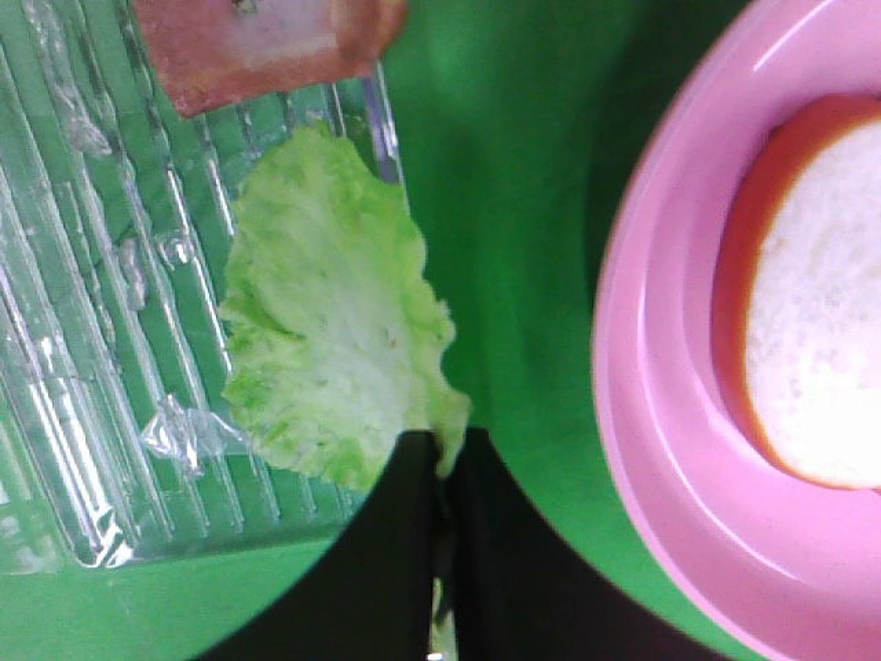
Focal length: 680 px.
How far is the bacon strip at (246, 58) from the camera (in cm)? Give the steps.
Real size ≈ 5.3 cm
Edge pixels: (150, 58), (377, 58)
Size in the image = 377 - 150 = 227 px
Depth = focal length * real size / size in the image = 680 * 5.3 / 227 = 15.9 cm
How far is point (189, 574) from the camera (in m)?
0.211
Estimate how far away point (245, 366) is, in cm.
18.2
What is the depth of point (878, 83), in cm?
15.4
